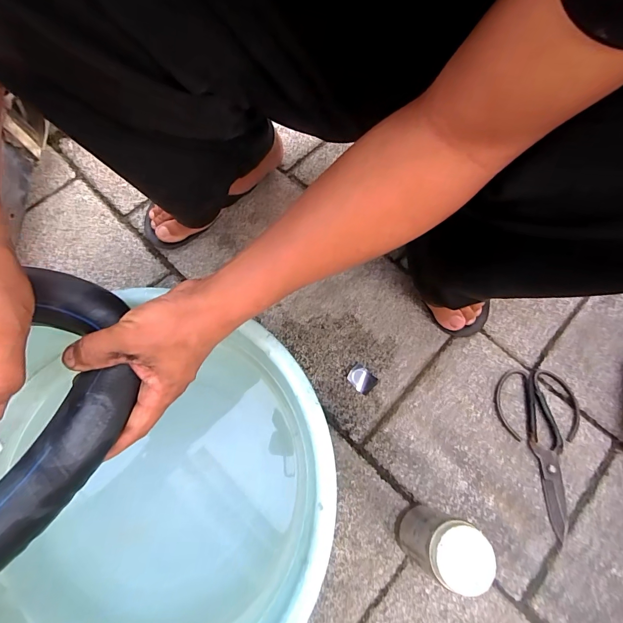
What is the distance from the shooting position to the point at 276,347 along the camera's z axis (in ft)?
1.21

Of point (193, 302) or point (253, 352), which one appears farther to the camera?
point (253, 352)

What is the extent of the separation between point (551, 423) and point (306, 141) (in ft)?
1.92

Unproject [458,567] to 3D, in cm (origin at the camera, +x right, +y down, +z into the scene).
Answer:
(13.0, 22.6, 32.2)

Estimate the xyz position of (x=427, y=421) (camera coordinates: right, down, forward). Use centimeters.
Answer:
(15.5, 14.7, 49.1)

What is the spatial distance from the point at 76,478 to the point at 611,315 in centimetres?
68.7

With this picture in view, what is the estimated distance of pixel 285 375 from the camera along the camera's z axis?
1.181 ft

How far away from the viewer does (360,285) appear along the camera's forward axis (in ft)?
1.85

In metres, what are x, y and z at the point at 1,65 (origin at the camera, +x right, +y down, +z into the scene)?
(-0.195, -0.155, 0.230)

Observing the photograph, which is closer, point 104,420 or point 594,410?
point 104,420

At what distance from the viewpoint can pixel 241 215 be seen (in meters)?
0.60

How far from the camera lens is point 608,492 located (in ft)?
1.51

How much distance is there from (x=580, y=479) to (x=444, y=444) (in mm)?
170

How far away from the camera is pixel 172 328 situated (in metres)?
0.29

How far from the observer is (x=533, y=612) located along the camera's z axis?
416mm

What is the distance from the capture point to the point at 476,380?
1.676 feet

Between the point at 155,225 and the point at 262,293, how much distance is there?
34.6 centimetres

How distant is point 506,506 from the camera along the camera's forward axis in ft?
1.49

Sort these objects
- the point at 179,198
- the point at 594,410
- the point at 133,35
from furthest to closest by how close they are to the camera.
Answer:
the point at 594,410 > the point at 179,198 > the point at 133,35

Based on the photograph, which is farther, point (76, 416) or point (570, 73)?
point (76, 416)

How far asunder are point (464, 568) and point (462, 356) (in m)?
0.27

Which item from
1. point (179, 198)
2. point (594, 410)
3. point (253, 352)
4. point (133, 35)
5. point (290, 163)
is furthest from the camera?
point (290, 163)

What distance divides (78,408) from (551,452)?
53.7 centimetres
